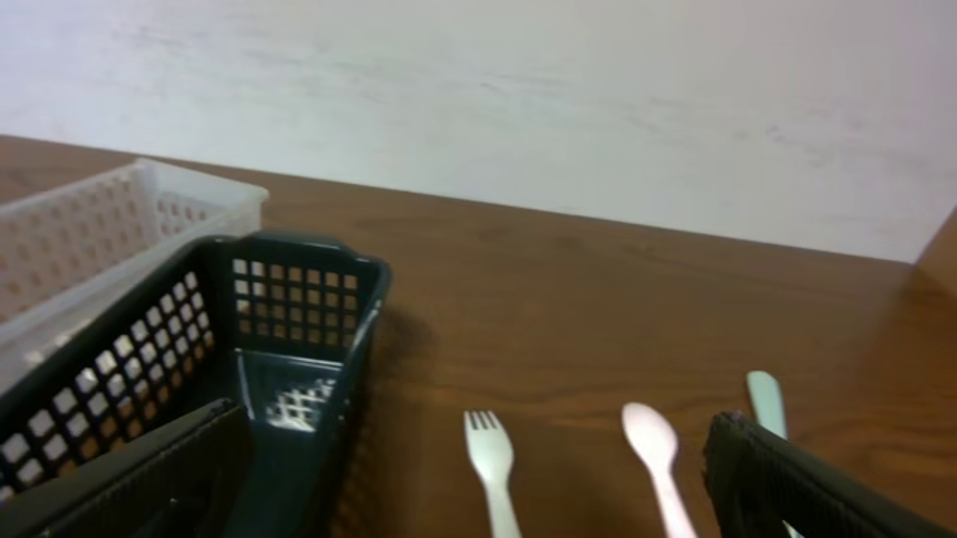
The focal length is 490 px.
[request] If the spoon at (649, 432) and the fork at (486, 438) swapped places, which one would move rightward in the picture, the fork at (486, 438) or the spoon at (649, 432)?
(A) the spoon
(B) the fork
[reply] B
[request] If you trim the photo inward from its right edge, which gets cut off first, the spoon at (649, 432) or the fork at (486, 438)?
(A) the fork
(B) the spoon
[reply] B
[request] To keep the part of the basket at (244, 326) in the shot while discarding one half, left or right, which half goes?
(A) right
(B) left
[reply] A
